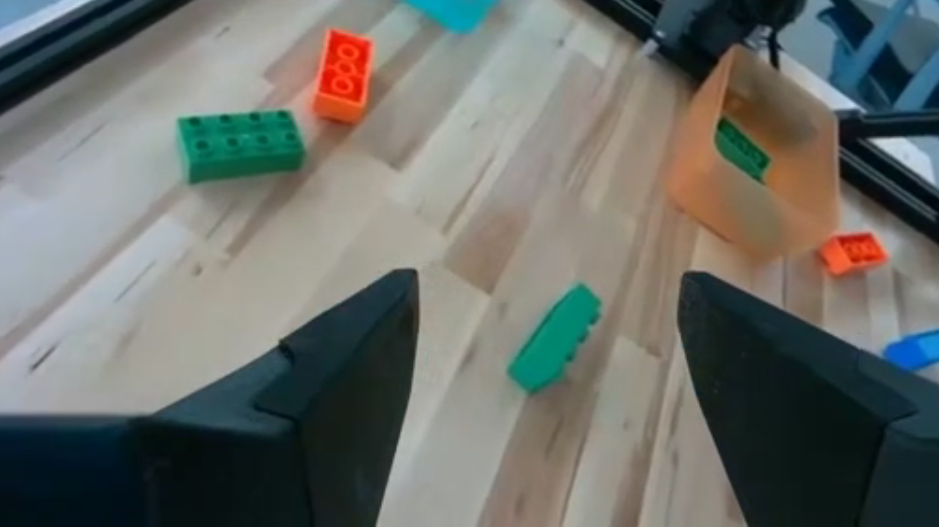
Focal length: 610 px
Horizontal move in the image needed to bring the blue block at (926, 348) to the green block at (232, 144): left.
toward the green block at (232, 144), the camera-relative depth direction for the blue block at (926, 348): closer
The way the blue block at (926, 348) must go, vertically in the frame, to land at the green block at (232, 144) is up.
